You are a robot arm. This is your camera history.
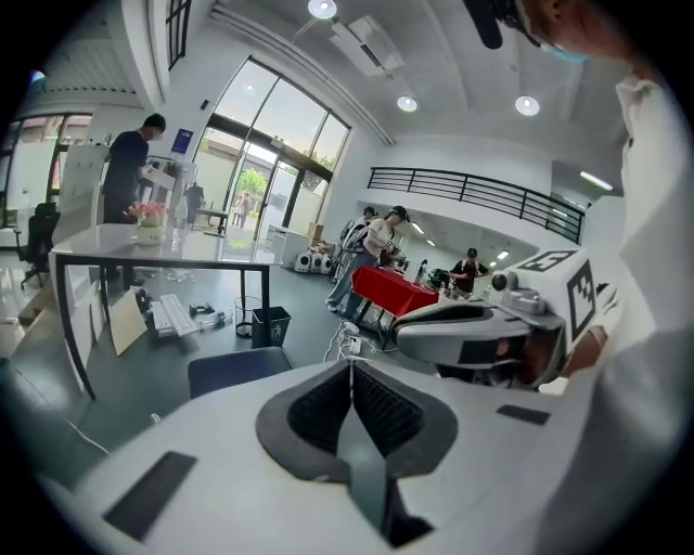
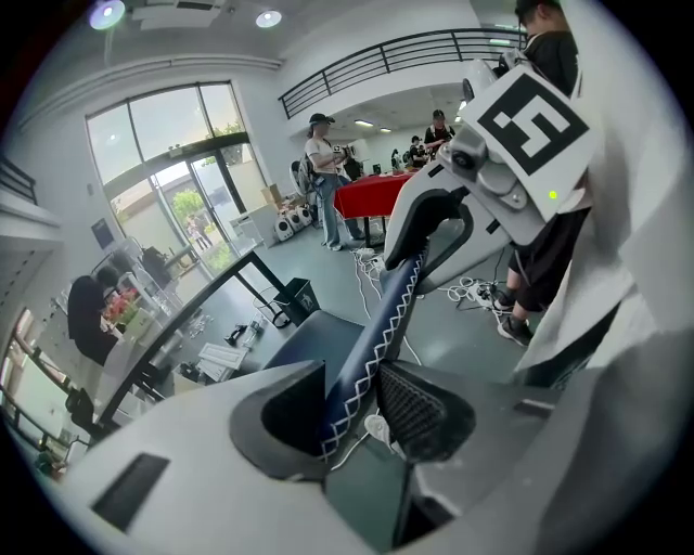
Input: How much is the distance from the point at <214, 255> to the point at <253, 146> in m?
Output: Roughly 2.97 metres.
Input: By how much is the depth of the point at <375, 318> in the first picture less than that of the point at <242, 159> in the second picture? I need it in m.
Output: 0.85 metres.
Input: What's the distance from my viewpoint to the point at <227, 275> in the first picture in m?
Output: Roughly 2.05 metres.
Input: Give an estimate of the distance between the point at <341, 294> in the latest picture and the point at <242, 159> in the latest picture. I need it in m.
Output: Roughly 4.50 metres.
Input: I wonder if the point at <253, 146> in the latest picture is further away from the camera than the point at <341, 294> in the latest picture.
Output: Yes.
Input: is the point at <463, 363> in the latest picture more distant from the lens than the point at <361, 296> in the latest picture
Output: No.
